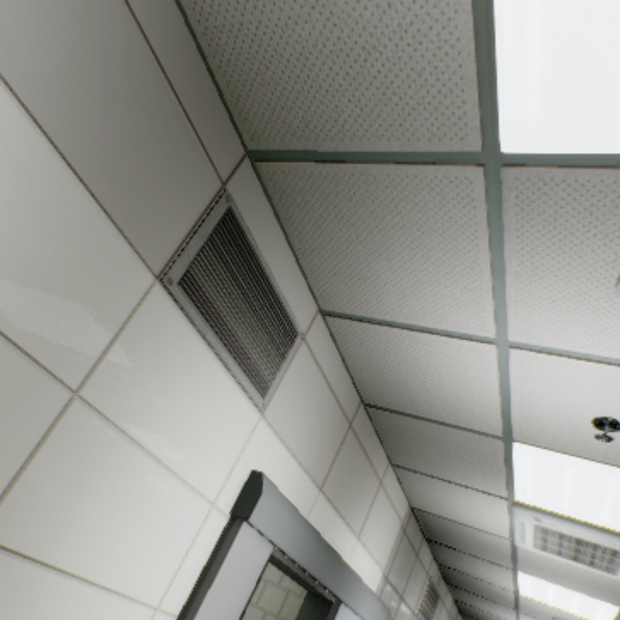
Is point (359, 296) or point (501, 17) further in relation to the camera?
point (359, 296)

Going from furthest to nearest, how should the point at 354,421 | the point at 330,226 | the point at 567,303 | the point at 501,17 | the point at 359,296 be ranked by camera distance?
the point at 354,421, the point at 359,296, the point at 330,226, the point at 567,303, the point at 501,17

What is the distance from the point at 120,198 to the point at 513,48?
1237 millimetres

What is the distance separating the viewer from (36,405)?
1648 mm

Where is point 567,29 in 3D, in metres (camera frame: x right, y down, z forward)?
(0.65, -0.69, 1.48)

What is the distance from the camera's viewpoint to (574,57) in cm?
151

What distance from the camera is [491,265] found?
7.28ft

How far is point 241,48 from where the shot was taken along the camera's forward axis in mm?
1960

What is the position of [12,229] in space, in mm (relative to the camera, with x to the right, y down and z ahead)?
(-812, -207, 1543)

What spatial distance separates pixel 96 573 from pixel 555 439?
8.04 ft

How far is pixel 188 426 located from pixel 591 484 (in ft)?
8.24

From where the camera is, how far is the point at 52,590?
69.0 inches

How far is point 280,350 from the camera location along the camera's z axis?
9.08ft

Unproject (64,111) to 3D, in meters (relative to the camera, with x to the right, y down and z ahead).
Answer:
(-0.70, -0.55, 1.65)

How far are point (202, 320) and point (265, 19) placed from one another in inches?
41.7

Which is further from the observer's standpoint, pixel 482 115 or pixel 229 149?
pixel 229 149

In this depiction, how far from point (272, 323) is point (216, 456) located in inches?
27.2

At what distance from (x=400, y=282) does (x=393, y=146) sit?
721 millimetres

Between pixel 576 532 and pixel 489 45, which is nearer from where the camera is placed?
pixel 489 45

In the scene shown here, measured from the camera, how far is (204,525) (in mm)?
2423

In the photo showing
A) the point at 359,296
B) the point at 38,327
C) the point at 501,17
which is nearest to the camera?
the point at 501,17

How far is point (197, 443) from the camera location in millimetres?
2312

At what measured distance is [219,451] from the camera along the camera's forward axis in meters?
2.45
